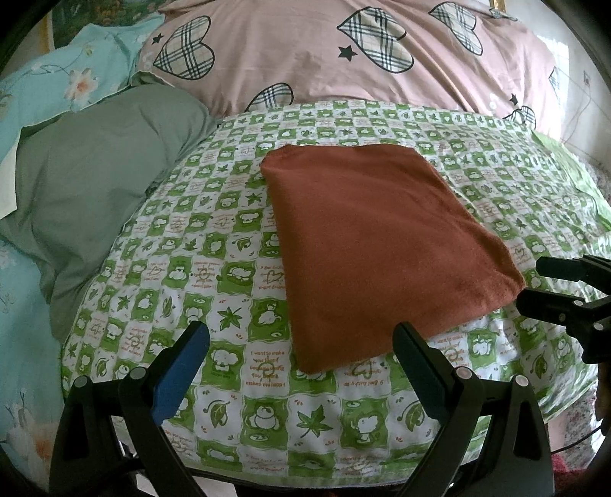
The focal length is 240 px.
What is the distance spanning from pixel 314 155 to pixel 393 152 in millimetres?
122

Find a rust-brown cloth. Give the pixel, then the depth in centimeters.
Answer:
[378,244], 21.2 centimeters

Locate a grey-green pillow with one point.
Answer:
(95, 191)

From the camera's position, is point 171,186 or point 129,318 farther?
point 171,186

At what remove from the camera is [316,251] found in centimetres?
20.9

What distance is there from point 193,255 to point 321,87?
0.505m

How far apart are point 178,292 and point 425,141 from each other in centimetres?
52.3

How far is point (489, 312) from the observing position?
0.169 metres

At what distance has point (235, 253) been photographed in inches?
10.77

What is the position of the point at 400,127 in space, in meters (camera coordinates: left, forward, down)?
(-0.224, 0.439, -0.290)

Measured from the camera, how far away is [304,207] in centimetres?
24.5

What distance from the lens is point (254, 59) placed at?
41.6 centimetres

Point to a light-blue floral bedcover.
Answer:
[45, 88]

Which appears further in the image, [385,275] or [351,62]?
[351,62]

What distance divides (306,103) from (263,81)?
0.126m

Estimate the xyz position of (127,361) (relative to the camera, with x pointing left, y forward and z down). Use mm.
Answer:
(190, 189, 114)

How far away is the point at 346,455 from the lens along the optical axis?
13.5 centimetres

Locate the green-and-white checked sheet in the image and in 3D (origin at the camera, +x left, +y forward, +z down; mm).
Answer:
(198, 267), at (123, 265, 12)

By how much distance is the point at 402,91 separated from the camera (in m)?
0.470

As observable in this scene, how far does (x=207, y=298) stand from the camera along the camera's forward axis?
23.8 cm

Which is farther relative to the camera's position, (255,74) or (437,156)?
(255,74)
